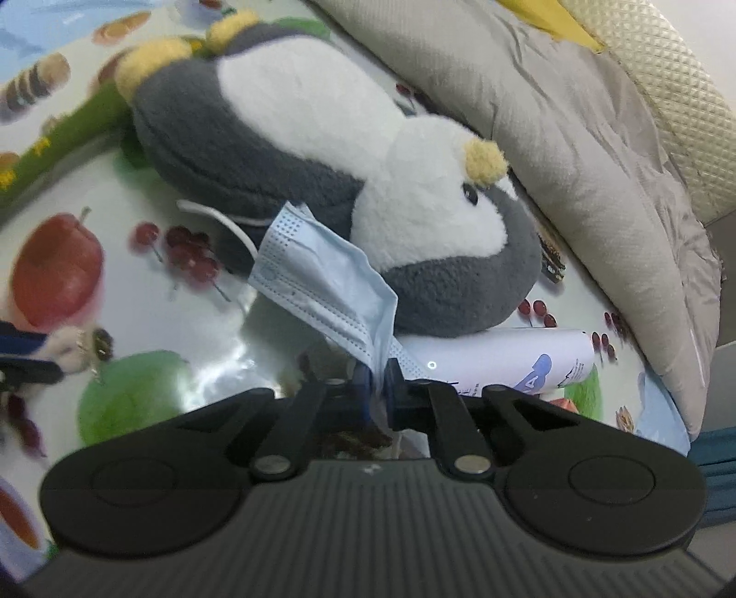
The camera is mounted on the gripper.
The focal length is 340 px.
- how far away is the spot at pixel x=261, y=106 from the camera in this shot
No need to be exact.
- Approximately 0.16 metres.
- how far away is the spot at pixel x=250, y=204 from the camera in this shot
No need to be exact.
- Approximately 0.17 metres.
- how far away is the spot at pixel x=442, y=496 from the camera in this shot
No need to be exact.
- Approximately 0.05 metres.
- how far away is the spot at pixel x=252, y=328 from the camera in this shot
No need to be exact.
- Approximately 0.21 metres.
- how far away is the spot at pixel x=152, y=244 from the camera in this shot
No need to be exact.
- Approximately 0.20 metres.
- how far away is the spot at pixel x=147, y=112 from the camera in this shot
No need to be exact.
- Approximately 0.14 metres.
